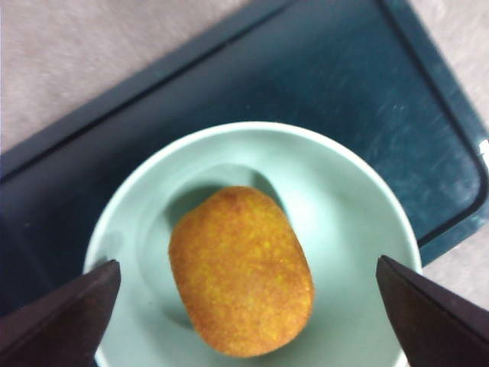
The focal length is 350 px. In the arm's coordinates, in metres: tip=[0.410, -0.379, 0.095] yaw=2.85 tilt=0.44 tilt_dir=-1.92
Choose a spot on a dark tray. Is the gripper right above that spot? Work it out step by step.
Dark tray: pixel (350, 70)
Going straight down, the gripper lands at: (251, 262)
Gap right in the picture ≈ 0.056 m
Gap up in the picture ≈ 0.096 m
Picture right, in the arm's axes = (cos(yaw), sin(yaw)) = (cos(2.85), sin(2.85)) = (-0.958, 0.287)
Picture up, in the arm's axes = (-sin(yaw), cos(yaw)) = (-0.287, -0.958)
Move = gap right * picture right + gap up * picture up = 0.056 * (-0.958, 0.287) + 0.096 * (-0.287, -0.958) = (-0.081, -0.076) m
New position = tip + move = (0.410, -0.379) + (-0.081, -0.076) = (0.329, -0.455) m
Length of the move = sqrt((-0.081)^2 + (-0.076)^2) = 0.111 m
Lined up (within 0.02 m)? 0.111 >= 0.02, so no
